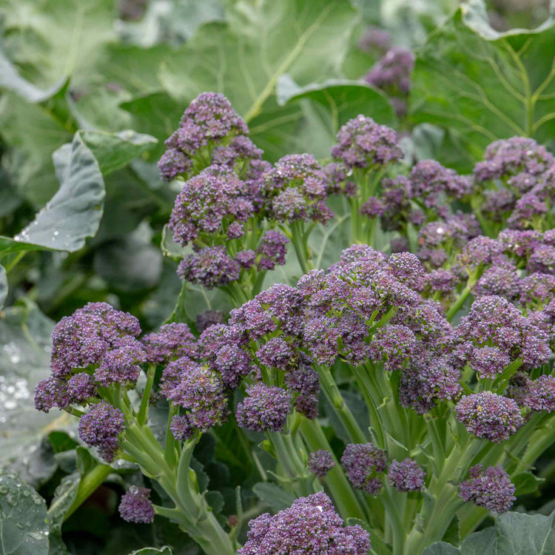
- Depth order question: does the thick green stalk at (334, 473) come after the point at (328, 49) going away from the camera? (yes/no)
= no
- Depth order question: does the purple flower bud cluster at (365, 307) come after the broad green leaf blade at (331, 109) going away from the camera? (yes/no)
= no
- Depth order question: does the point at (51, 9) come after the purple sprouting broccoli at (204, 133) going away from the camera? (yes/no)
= yes
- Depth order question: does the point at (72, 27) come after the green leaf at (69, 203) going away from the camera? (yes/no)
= yes
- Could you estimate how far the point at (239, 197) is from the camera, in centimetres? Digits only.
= 59
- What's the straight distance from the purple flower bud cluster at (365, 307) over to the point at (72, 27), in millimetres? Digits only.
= 672
